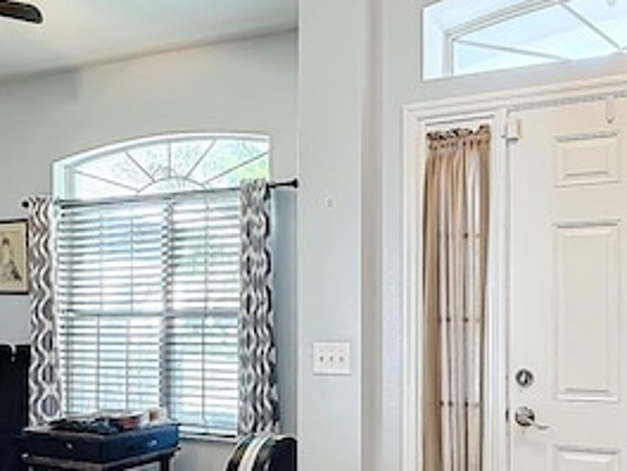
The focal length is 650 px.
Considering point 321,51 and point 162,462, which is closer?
point 321,51

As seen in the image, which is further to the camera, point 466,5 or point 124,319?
point 124,319

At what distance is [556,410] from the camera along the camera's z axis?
2228 mm

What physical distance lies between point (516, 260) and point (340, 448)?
1.05 meters

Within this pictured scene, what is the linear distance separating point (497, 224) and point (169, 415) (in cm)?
312

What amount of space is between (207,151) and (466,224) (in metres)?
2.82

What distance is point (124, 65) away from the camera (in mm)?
5301

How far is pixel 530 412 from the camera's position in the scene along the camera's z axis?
7.48 ft

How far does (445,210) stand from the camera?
256 cm

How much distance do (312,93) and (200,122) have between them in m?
2.15

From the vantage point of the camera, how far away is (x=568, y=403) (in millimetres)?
2206

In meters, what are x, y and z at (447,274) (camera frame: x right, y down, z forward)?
(0.54, 0.16, 2.52)

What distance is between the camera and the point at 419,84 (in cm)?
270

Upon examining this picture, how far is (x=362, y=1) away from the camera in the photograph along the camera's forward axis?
2.80 meters

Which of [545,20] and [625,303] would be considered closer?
[625,303]

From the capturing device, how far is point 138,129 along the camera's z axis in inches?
204

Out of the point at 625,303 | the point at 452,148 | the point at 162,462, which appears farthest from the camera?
the point at 162,462

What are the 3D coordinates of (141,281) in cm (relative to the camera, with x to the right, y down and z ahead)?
(-117, 37, 502)

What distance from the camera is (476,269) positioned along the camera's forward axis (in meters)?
2.46

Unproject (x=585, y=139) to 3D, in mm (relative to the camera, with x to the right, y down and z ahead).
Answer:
(1010, -355, 2301)

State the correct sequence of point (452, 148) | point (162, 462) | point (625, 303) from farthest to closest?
point (162, 462) > point (452, 148) > point (625, 303)

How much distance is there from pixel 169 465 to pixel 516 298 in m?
3.09

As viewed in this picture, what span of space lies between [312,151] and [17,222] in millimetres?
3665
